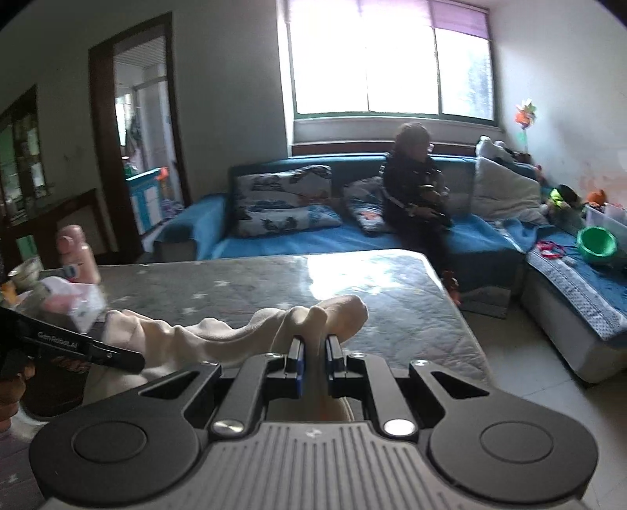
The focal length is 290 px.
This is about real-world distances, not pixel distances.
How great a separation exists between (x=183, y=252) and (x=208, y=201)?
51.1 centimetres

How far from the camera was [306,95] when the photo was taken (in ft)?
7.337

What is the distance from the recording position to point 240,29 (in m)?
1.394

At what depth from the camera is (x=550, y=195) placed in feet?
4.588

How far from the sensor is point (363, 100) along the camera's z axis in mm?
2235

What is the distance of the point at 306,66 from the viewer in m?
2.105

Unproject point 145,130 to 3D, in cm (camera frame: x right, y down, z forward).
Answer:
(-231.7, -197.6, 318.0)

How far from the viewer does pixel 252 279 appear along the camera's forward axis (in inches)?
19.98

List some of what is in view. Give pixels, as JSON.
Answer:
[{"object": "window", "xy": [387, 59]}]

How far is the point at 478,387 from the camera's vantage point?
0.224 ft

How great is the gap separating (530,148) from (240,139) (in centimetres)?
230.8

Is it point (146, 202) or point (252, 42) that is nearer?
point (252, 42)

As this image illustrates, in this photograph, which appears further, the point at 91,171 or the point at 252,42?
the point at 91,171

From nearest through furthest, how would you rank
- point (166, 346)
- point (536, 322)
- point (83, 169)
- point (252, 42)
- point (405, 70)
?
point (166, 346) < point (536, 322) < point (252, 42) < point (83, 169) < point (405, 70)

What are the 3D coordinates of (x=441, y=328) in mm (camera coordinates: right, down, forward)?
(168, 73, 352)

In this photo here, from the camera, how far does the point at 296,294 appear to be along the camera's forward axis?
45.8cm

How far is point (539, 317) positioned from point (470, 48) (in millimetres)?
2517

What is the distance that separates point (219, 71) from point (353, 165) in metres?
1.131
